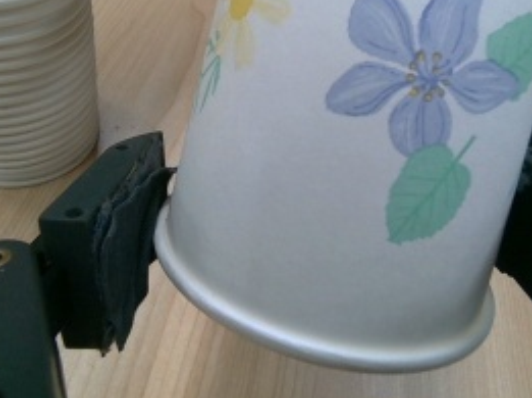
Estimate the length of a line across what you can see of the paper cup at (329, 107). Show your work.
Real size ≈ 5.4 cm
Edge pixels: (202, 77), (522, 153)
Size in pixels = √((522 - 202)² + (153 - 77)²) = 329 px
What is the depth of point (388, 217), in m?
0.07
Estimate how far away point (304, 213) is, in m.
0.07
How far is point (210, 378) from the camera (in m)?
0.17
